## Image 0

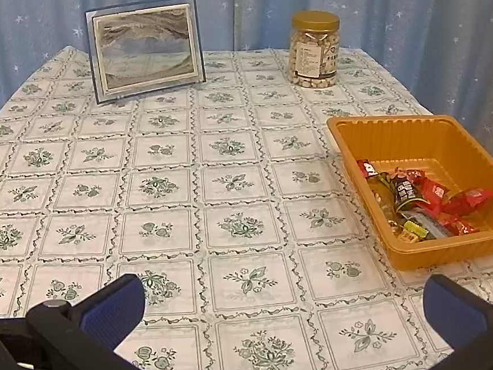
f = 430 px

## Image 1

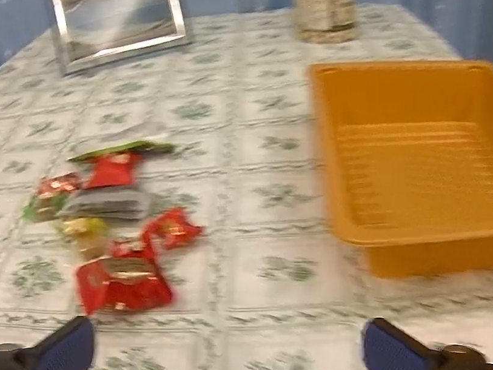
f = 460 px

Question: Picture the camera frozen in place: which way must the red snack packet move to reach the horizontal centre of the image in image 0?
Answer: left

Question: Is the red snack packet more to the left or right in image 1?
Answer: left

